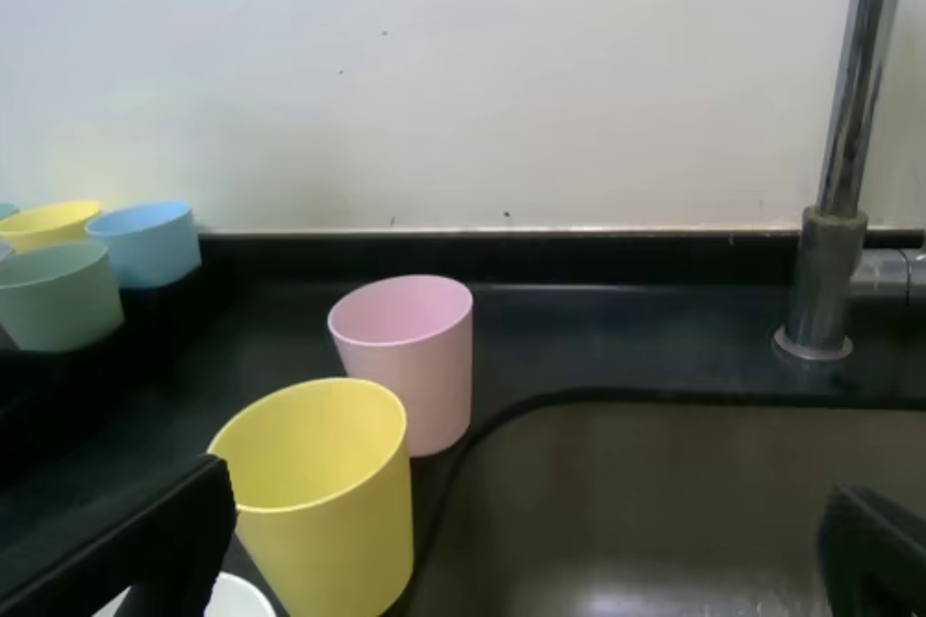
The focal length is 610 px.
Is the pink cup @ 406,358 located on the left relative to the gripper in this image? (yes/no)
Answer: yes
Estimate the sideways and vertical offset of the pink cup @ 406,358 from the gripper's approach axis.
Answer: 2.4 in left / 3.8 in down
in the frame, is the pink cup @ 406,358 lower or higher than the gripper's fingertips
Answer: higher
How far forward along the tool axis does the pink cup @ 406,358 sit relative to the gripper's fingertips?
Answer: approx. 7.0 in
